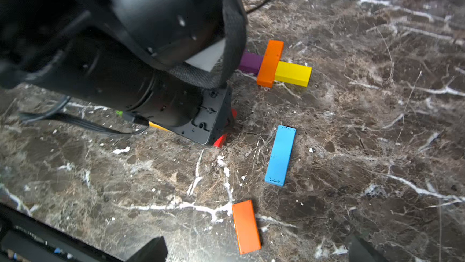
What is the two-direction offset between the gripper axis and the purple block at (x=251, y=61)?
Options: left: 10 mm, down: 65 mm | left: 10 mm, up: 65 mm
left: 10 mm, up: 65 mm

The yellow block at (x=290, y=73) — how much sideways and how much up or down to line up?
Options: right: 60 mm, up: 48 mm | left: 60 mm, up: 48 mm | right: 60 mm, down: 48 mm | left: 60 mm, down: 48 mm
right: 60 mm, up: 48 mm

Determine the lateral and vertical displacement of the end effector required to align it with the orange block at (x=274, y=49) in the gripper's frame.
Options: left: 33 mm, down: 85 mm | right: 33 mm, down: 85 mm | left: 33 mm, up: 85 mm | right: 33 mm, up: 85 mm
right: 33 mm, up: 85 mm

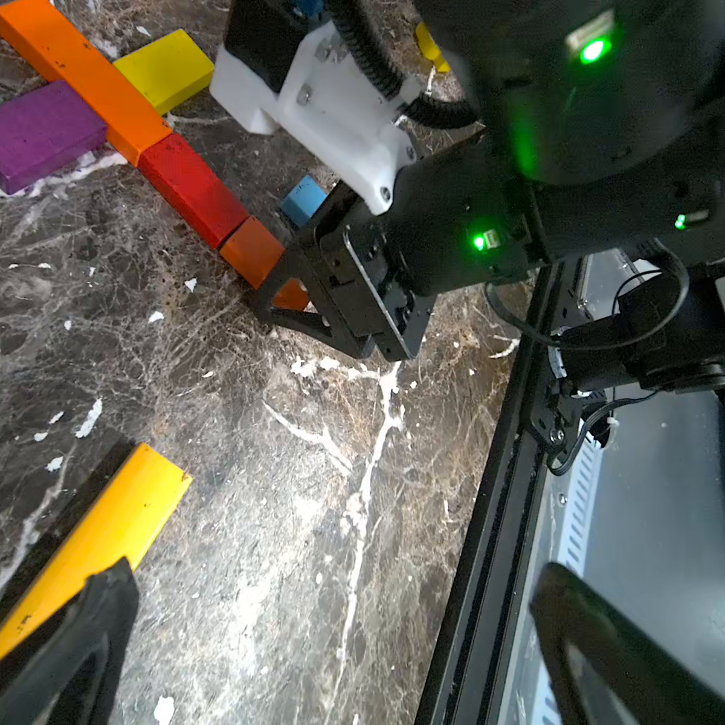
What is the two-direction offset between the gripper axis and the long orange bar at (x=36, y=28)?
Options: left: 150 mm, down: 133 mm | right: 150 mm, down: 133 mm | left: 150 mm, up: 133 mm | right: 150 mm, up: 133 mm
left: 150 mm, up: 133 mm

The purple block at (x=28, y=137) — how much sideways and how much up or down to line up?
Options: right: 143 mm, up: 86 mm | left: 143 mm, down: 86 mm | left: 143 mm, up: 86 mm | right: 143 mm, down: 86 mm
left: 143 mm, up: 86 mm

